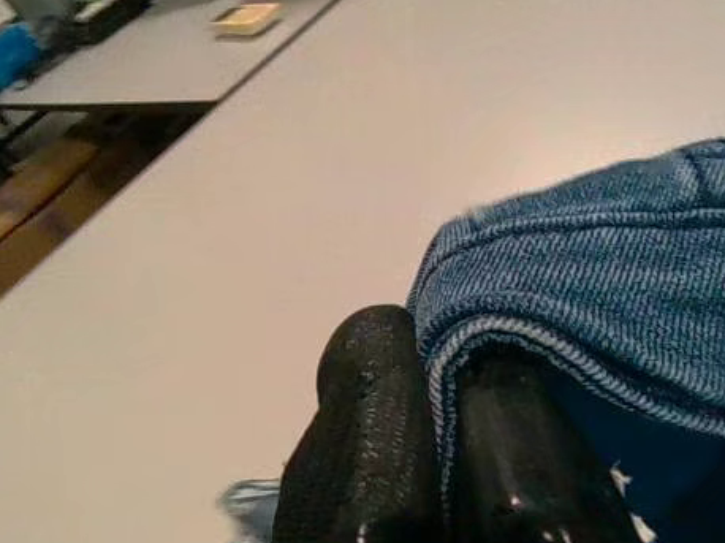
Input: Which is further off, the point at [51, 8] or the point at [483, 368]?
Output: the point at [51, 8]
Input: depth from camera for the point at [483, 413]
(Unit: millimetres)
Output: 65 millimetres
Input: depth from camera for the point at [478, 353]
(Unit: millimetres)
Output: 73 millimetres
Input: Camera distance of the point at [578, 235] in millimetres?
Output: 86 millimetres
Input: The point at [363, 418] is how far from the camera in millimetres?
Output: 65 millimetres
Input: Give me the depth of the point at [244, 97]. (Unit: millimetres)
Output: 644 millimetres
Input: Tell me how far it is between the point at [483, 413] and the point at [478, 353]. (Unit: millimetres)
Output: 10 millimetres
